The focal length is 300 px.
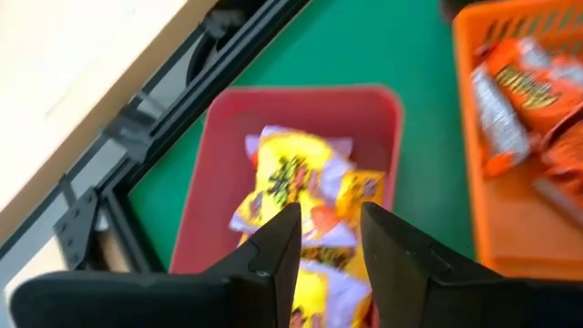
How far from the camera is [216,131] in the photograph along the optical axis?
0.206m

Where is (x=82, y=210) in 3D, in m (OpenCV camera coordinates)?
(-0.214, 0.044, 0.295)

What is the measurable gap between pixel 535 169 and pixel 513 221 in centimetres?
3.6

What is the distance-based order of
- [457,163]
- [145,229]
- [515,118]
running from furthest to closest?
[145,229], [457,163], [515,118]

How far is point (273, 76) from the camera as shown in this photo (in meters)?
0.277

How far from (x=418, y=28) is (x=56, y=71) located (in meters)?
0.428

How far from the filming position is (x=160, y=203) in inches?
11.28

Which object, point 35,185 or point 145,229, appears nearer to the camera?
point 145,229

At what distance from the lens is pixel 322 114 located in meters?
0.196

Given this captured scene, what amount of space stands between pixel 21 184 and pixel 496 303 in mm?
455

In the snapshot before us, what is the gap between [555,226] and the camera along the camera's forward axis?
17.0cm

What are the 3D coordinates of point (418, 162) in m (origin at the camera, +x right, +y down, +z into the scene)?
(0.089, -0.003, 0.210)

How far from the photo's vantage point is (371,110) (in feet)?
0.587

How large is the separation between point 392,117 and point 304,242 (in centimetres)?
8.9

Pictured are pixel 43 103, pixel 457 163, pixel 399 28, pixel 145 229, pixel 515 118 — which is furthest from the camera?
pixel 43 103

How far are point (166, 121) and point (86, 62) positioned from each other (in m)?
0.163

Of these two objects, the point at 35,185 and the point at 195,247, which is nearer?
the point at 195,247

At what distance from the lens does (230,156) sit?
21.4 centimetres

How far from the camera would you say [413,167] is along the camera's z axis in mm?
211

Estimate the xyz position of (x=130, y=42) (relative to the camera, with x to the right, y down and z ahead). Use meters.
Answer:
(-0.186, -0.142, 0.333)

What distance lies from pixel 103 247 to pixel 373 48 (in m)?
0.317

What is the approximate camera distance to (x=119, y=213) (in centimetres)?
28.1

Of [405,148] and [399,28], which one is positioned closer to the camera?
[405,148]
